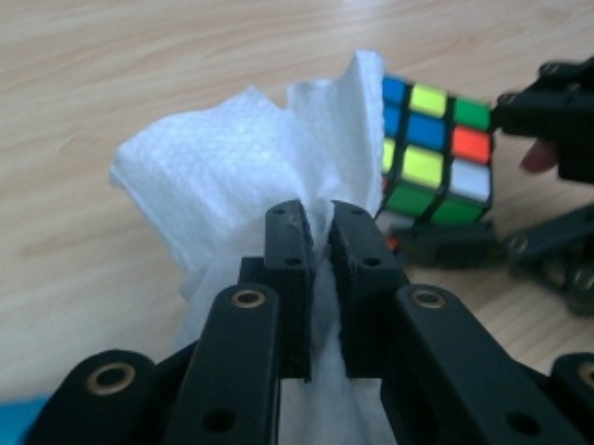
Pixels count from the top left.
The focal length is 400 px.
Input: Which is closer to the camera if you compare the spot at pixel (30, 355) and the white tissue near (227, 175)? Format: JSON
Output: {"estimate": "white tissue near (227, 175)"}
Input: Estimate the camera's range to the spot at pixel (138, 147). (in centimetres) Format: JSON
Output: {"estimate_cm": 11.0}
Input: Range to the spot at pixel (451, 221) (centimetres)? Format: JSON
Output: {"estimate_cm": 15.9}
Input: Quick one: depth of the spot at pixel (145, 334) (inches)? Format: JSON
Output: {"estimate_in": 6.7}
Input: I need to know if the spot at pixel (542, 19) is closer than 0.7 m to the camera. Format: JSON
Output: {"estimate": true}
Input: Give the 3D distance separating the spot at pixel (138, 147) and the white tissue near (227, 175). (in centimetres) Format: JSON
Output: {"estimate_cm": 2.6}
